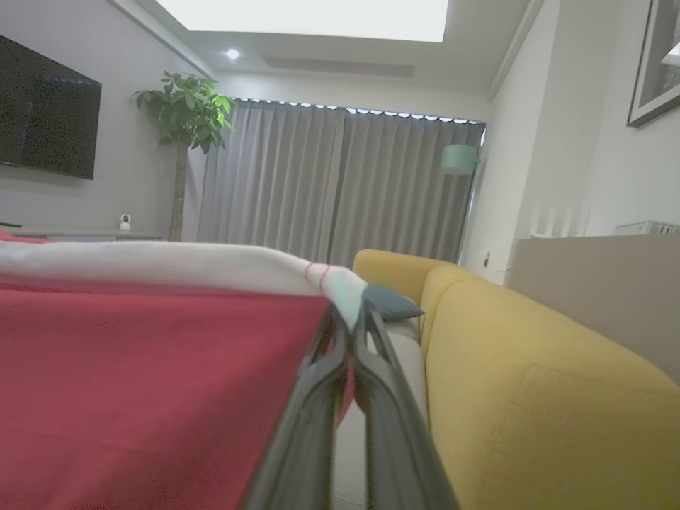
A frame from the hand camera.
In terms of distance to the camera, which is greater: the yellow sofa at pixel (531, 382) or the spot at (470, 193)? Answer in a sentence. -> Comparing how far the yellow sofa at pixel (531, 382) and the spot at (470, 193) are from the camera, the farther is the spot at (470, 193).
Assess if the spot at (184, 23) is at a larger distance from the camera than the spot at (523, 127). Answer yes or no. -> Yes
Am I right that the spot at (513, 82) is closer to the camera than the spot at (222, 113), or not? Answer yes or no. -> Yes
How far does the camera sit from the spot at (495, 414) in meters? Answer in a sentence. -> The estimated depth of the spot at (495, 414) from the camera is 0.49 meters.
